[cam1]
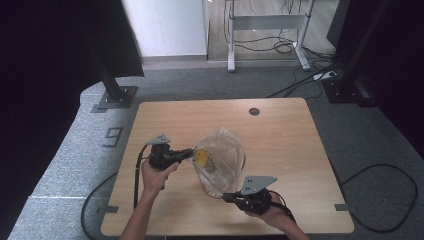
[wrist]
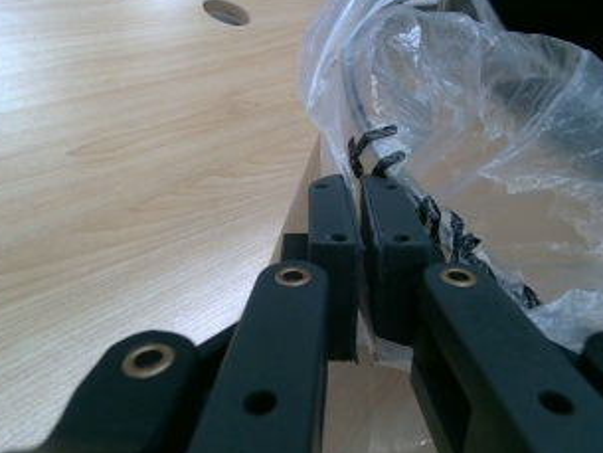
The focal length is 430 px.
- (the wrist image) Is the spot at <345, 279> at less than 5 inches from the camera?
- yes
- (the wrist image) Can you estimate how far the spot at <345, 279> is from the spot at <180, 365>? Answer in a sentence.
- It comes to 1.4 inches.
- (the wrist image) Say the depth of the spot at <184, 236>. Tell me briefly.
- 10.2 inches from the camera.
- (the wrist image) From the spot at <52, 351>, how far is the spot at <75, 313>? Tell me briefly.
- roughly 0.8 inches
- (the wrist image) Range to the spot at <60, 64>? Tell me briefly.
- Somewhere near 12.5 inches.
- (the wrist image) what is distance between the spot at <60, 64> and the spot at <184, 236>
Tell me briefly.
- About 6.7 inches.
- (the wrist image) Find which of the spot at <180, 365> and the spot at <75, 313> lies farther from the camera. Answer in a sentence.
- My answer is the spot at <75, 313>.
